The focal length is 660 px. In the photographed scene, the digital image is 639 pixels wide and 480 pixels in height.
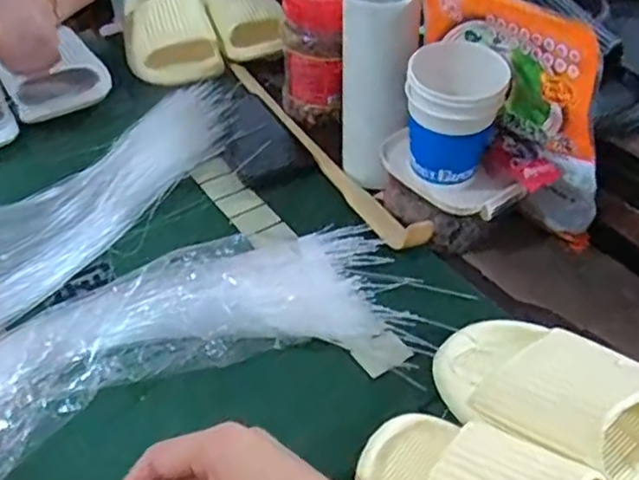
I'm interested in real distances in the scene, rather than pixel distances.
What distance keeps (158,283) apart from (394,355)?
0.581ft

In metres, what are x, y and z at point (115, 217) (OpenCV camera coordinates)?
(-0.187, -0.020, 0.604)

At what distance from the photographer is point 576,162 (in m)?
0.50

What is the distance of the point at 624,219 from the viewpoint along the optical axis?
549mm

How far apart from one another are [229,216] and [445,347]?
249mm

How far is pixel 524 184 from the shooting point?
0.51 metres

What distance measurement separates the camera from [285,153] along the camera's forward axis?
2.186ft

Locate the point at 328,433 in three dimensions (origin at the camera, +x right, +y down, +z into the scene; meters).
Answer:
(0.007, 0.139, 0.476)

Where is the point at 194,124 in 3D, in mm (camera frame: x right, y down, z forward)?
(-131, -121, 692)

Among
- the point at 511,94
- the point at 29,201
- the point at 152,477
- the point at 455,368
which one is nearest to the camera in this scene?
the point at 152,477

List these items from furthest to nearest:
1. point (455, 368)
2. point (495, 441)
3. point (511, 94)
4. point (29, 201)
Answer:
point (29, 201) > point (511, 94) > point (455, 368) > point (495, 441)

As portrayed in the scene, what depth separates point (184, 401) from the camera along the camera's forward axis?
465 mm

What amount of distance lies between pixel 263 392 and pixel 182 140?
308 mm

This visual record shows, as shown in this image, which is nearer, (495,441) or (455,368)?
(495,441)

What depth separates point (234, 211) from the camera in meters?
0.62

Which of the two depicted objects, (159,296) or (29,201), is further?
(29,201)

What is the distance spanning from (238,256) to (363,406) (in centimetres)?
14.2

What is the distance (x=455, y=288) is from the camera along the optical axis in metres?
0.54

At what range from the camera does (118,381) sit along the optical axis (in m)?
0.45

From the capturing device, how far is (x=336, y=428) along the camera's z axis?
1.559 feet

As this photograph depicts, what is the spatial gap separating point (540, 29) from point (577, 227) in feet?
0.62

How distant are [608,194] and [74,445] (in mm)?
453

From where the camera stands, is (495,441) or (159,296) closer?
(495,441)
